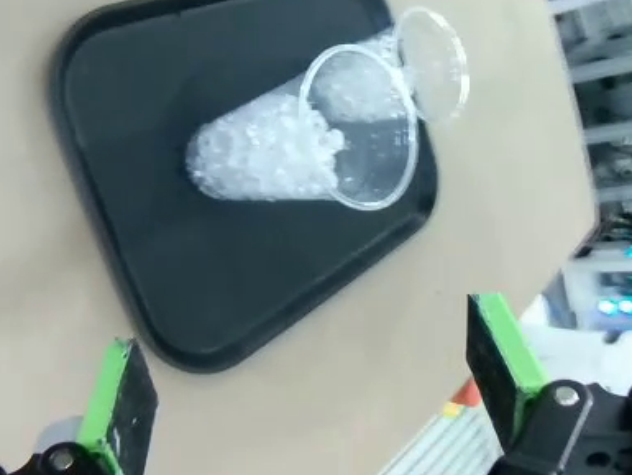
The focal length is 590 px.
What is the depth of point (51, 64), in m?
0.368
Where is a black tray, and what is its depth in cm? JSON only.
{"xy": [214, 275], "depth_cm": 43.5}
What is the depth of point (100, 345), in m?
0.374
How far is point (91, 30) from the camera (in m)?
0.379
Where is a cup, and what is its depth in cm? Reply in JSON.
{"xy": [283, 145], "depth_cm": 32.9}
